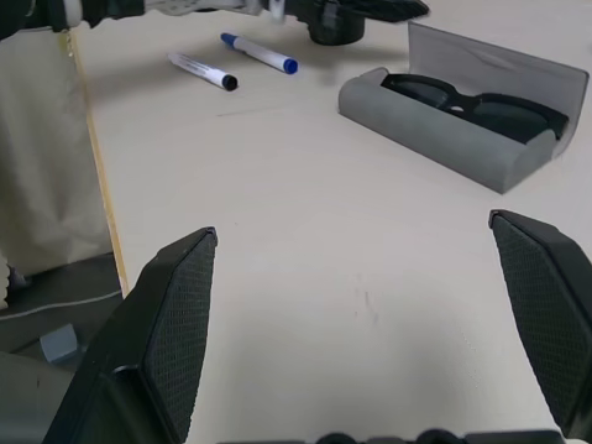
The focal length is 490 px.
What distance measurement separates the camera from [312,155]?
353 millimetres

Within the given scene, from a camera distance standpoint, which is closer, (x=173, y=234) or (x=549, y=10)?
(x=173, y=234)

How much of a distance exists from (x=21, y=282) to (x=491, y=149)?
134.0 centimetres

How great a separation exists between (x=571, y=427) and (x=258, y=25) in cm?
57.2

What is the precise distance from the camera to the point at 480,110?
1.105 feet

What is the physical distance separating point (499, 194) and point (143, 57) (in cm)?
40.0

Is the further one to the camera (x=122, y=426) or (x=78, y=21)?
(x=78, y=21)

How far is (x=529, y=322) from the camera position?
103 millimetres

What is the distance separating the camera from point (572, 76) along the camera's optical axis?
308 millimetres

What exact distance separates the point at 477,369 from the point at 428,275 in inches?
2.32

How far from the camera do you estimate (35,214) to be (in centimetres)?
121.7

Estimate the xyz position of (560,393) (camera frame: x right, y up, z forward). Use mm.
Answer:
(49, -32, 87)

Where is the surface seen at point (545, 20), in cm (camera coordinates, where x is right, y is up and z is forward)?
(27.9, 22.6, 52.3)

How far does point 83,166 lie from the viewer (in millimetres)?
1210

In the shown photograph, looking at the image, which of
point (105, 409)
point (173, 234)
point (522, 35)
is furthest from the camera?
point (522, 35)

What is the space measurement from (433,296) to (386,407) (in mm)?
67

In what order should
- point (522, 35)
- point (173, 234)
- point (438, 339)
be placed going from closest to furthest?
1. point (438, 339)
2. point (173, 234)
3. point (522, 35)

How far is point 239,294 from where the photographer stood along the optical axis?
25.9 centimetres

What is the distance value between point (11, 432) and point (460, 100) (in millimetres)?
401

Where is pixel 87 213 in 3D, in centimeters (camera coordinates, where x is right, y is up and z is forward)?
(-54.1, 2.3, 128.2)

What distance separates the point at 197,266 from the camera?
116 millimetres

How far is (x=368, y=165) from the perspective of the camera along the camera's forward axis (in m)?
0.340

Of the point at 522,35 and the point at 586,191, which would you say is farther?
the point at 522,35
